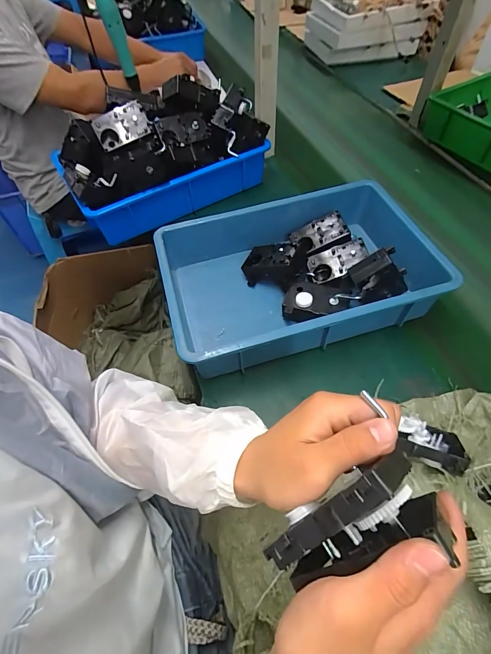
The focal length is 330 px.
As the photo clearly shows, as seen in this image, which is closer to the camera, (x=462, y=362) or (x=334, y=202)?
(x=462, y=362)

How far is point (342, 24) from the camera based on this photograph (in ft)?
3.968

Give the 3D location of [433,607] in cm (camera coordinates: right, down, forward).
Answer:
(10.5, 15.6, 18.4)

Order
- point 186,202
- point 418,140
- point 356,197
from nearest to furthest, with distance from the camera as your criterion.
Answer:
point 356,197, point 186,202, point 418,140

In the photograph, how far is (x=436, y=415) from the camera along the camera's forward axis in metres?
0.462

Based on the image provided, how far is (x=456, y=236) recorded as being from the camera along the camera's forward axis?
0.626m

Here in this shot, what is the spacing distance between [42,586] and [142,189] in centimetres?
59.8

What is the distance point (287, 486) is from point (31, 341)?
0.855 ft

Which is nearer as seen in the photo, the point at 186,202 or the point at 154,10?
the point at 186,202

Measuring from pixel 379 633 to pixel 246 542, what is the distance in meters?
0.238

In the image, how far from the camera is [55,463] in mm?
269

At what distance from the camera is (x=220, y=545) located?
397 mm

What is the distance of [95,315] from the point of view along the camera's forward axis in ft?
4.550

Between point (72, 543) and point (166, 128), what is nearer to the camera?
point (72, 543)

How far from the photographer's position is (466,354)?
0.510 metres

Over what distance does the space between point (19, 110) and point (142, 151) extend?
507 mm

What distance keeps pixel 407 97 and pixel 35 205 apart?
127.0 cm

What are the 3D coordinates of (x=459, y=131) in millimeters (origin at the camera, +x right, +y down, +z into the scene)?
(536, -488, 830)

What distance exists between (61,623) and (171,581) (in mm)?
215

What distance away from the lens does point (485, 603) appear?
35.3cm

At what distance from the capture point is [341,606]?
0.173 meters

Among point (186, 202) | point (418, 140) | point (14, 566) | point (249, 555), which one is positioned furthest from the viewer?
point (418, 140)

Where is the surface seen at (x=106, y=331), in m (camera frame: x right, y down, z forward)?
(-0.526, 0.017, 1.254)
